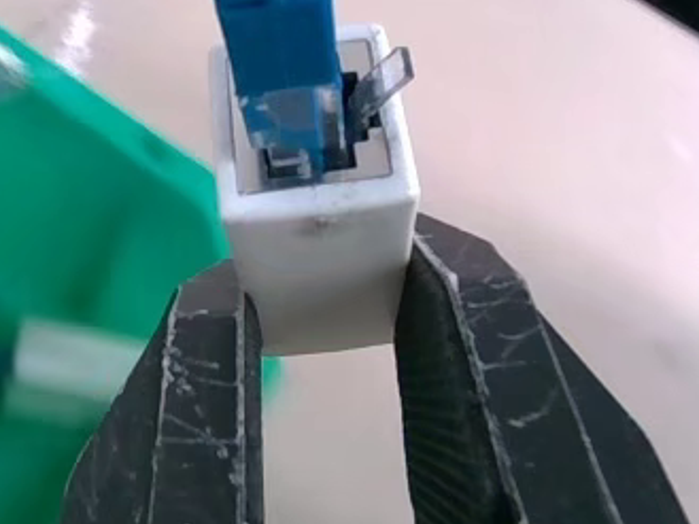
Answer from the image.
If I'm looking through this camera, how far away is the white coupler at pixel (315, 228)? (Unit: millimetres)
Close to 81mm.
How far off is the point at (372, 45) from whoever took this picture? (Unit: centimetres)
I'd say 8cm.
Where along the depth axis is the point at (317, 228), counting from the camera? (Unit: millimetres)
The camera is 81mm from the point at (317, 228).
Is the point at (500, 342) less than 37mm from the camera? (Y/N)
N.
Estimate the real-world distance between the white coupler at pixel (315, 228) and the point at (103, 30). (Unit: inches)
Around 11in.
